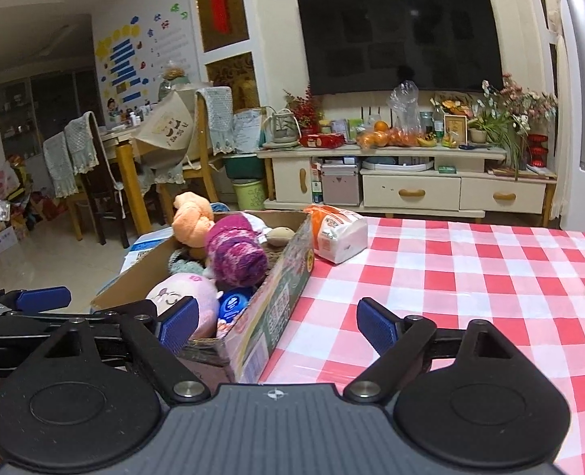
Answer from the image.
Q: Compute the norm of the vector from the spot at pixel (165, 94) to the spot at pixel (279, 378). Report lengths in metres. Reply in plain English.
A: Roughly 2.06 meters.
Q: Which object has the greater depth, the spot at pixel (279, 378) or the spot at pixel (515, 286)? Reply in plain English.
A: Farther: the spot at pixel (515, 286)
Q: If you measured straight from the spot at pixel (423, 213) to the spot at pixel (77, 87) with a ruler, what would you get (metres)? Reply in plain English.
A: Looks like 4.65 meters.
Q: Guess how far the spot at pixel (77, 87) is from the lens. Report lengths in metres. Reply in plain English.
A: 3.14 meters.
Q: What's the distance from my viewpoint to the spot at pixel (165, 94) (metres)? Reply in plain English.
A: 1.78 meters.
